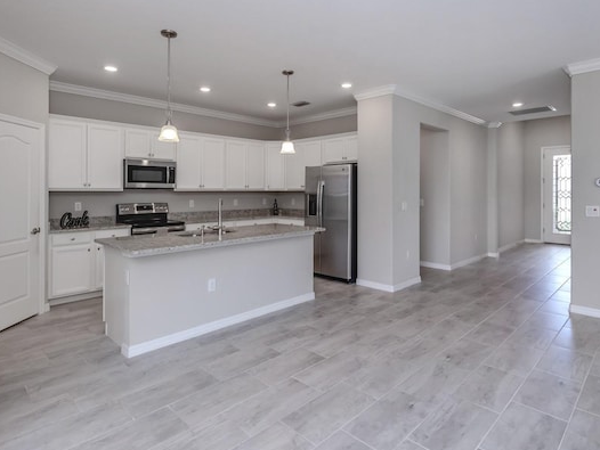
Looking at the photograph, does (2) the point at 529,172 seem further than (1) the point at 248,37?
Yes

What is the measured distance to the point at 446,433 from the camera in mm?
2177

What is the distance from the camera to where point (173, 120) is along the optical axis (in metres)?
5.91

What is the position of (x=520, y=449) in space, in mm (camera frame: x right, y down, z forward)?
(1177, 1196, 2053)

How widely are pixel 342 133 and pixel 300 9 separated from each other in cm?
320

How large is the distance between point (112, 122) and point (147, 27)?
2.22m

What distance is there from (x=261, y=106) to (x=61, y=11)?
342cm

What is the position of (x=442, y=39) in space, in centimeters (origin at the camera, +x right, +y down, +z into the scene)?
(130, -170, 337)

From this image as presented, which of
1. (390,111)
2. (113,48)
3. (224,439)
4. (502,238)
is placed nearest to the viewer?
(224,439)

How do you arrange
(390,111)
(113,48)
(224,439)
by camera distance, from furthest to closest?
(390,111), (113,48), (224,439)

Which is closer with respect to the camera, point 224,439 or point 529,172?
point 224,439

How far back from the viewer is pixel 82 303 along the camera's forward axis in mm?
4552

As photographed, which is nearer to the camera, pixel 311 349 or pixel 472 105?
pixel 311 349

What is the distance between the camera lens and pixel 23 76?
3782 millimetres

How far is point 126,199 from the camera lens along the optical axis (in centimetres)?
537

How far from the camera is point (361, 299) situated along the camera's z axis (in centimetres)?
477

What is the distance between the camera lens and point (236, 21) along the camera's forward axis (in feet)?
9.88

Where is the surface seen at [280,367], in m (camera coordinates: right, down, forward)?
(-0.16, 1.11, 2.95)

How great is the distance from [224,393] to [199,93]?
163 inches

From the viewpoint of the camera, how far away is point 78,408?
2380 mm

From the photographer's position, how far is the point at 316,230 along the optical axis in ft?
14.9

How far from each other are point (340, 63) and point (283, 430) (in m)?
3.49

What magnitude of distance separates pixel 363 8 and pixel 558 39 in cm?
194
